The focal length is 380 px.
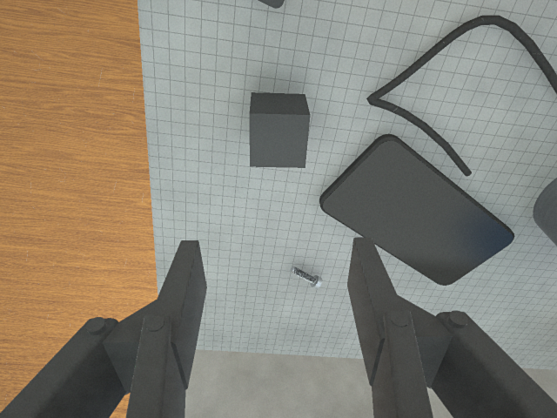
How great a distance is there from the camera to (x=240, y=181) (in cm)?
28.1

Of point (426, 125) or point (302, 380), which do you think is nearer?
point (426, 125)

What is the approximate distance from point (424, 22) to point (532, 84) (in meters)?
0.087

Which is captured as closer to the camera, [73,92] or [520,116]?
[520,116]

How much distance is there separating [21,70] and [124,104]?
296 millimetres

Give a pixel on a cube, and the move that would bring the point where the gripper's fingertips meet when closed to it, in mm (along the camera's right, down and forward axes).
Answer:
(278, 130), offset (1, -65, 87)

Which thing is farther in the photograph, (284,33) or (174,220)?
(174,220)

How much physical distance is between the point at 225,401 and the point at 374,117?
44.4cm

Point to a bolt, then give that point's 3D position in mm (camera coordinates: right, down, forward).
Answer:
(307,277), at (26, 60, 333)

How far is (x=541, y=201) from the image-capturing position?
11.54 inches

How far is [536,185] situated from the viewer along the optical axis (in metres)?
0.290

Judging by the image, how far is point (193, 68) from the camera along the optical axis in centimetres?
23.2

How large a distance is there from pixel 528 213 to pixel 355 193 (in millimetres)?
149

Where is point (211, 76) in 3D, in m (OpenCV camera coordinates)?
(-0.041, -0.083, 0.235)

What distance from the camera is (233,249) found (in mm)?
321

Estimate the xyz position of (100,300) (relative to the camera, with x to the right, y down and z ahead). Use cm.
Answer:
(-80.8, 41.7, 171.2)

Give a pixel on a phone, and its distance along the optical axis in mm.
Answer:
(414, 212), 292 mm

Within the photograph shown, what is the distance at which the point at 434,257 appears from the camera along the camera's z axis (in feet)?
1.055

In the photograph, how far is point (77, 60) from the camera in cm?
109.6

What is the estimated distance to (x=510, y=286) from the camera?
35.9cm
